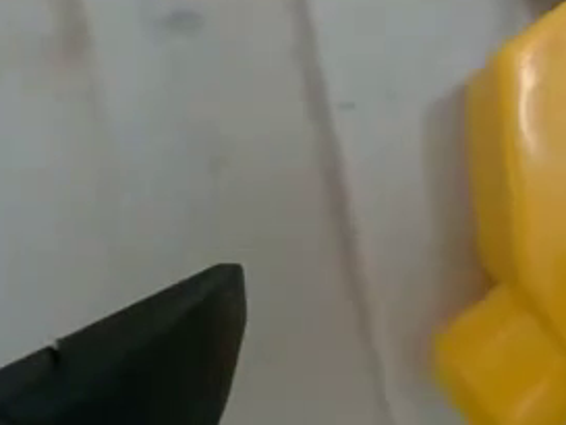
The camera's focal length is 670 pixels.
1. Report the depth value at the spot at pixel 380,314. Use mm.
132
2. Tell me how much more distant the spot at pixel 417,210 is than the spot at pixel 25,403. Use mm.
62
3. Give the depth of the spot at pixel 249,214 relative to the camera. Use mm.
134
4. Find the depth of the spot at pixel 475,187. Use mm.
126
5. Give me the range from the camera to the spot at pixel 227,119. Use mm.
134
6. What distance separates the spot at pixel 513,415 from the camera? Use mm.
108
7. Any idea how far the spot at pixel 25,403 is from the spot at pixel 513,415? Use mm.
74
